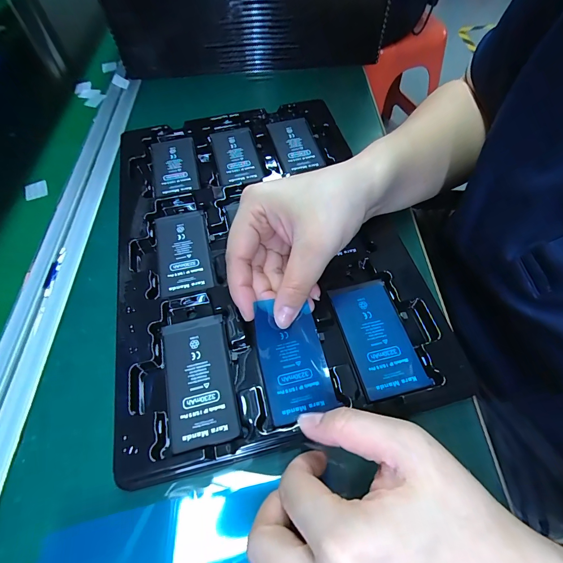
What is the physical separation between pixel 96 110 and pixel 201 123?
0.16 m

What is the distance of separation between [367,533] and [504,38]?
0.34m

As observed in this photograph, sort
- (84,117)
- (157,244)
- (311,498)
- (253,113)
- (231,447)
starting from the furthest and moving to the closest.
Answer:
(84,117) → (253,113) → (157,244) → (231,447) → (311,498)

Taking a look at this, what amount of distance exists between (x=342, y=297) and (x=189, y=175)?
19.4 cm

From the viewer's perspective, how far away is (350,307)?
24.5cm

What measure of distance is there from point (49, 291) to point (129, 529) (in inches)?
7.86

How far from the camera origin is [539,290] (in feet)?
0.64

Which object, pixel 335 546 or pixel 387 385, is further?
pixel 387 385

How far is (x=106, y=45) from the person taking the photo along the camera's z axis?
0.46 m

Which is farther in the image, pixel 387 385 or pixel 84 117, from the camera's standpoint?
pixel 84 117

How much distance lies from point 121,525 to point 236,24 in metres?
0.62

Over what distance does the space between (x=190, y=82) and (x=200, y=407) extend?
426 millimetres

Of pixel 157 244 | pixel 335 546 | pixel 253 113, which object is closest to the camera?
pixel 335 546

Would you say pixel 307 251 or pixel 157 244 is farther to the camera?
pixel 157 244

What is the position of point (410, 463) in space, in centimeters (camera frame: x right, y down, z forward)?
(5.8, 8.2, 14.8)

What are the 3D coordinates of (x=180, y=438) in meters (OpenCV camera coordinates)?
(-0.061, 0.096, 0.200)

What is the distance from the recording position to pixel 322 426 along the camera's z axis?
174 mm

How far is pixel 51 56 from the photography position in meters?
0.83

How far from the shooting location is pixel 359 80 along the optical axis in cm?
42.7

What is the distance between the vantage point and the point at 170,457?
19.3 centimetres

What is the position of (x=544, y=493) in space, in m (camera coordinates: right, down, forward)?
(0.215, 0.173, 0.268)

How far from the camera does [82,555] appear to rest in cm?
16.8

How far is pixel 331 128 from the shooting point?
1.138ft
